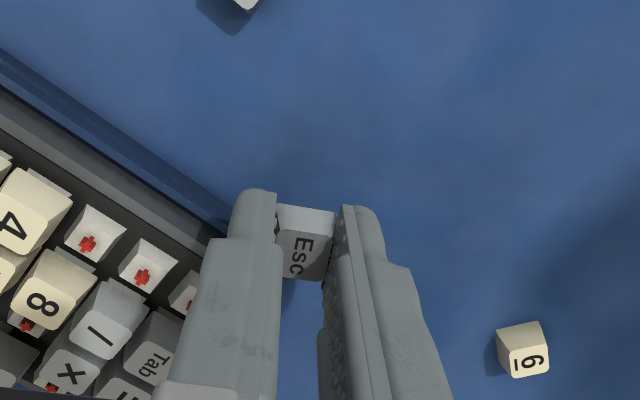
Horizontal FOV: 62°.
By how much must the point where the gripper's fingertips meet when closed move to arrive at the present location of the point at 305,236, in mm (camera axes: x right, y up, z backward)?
(2, 2, 12)

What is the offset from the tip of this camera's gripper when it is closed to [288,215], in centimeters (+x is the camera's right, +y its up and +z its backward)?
(-0.3, 0.7, 0.9)

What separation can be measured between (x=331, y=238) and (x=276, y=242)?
1.5 cm

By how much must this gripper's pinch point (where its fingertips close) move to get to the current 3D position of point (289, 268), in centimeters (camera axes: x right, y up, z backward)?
(-0.3, -0.7, 0.8)

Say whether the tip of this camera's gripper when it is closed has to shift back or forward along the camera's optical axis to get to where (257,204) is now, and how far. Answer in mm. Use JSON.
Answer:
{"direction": "back", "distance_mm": 18}

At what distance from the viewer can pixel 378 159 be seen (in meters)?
0.181

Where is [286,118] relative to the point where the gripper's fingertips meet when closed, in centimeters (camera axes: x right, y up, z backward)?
(-0.5, 3.8, -2.1)

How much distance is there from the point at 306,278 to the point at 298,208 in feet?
0.064

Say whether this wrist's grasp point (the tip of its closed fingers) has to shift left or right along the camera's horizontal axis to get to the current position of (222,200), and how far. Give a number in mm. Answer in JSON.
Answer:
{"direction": "left", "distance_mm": 29}

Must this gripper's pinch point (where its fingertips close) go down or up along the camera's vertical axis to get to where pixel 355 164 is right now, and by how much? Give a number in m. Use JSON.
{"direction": "up", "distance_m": 0.024}

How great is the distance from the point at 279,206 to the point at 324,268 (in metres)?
0.021

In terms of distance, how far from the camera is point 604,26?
165mm

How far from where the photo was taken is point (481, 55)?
16.7 cm

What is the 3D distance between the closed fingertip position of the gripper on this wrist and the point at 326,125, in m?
0.043

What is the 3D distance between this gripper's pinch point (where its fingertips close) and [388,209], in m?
0.048

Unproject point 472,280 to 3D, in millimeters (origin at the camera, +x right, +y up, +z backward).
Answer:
(59, -31, -205)

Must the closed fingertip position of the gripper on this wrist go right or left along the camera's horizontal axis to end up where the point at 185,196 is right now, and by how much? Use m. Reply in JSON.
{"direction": "left", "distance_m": 0.038}

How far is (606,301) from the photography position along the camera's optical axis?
212 mm

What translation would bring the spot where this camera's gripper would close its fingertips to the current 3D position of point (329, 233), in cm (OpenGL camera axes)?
(0.8, 0.3, 1.1)

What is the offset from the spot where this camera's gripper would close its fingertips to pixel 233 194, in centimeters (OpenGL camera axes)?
(-2.5, 1.3, -3.2)
